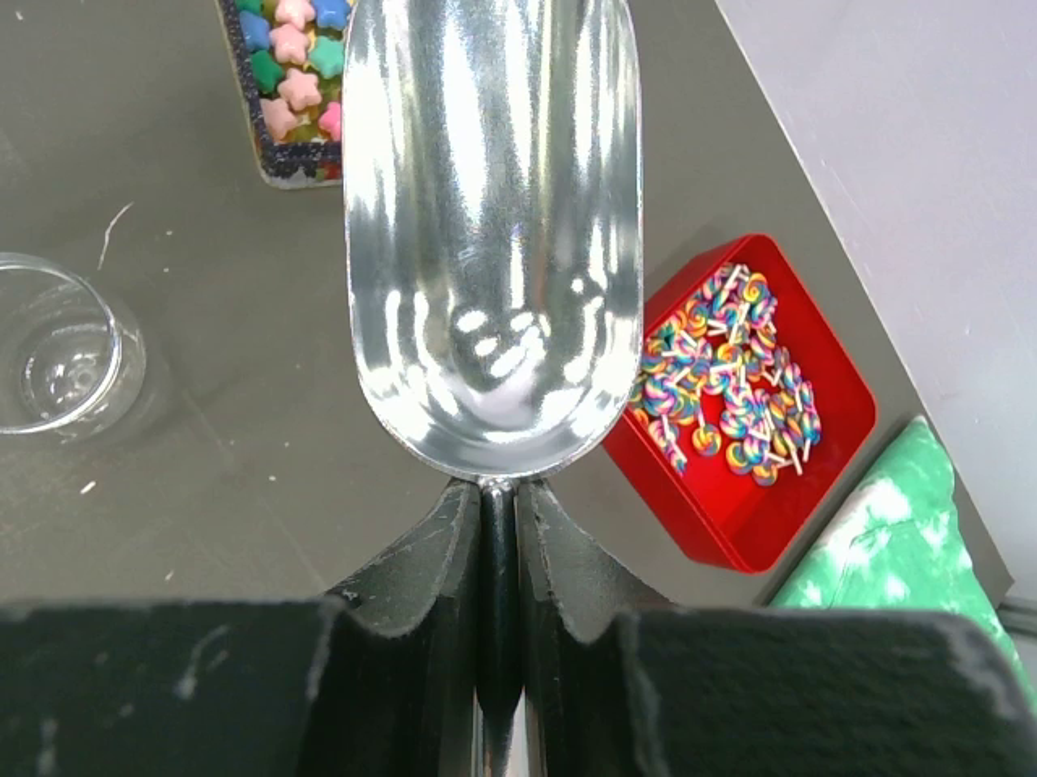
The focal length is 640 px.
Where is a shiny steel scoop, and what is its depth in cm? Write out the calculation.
Location: (491, 112)
Opposite edges: (347, 242), (640, 242)
Size in pixels = 640 - 347 = 293 px
True size: about 5.7 cm
Depth = focal length * true size / size in pixels = 640 * 5.7 / 293 = 12.5 cm
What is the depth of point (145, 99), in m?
0.35
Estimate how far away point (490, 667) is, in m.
0.11
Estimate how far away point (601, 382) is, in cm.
12.6
